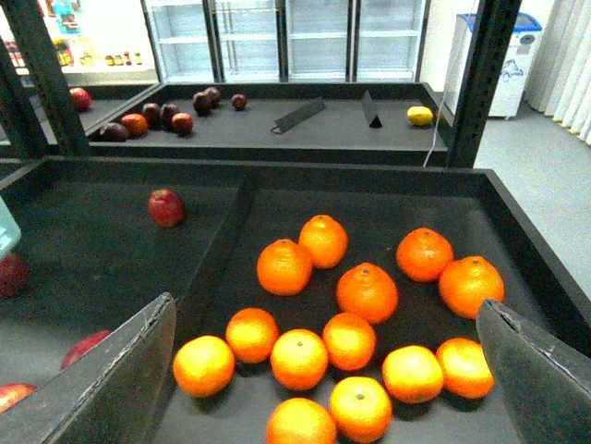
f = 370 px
Which is at a greater distance from the camera, the point at [202, 264] or the point at [237, 227]?
Answer: The farther one is the point at [237, 227].
Less than 1 m between the lens and the point at [277, 266]? Yes or no?
Answer: Yes.
I want to know how far the oranges seen at [297, 357] is from the point at [416, 352].
Answer: My estimate is 0.153 m.
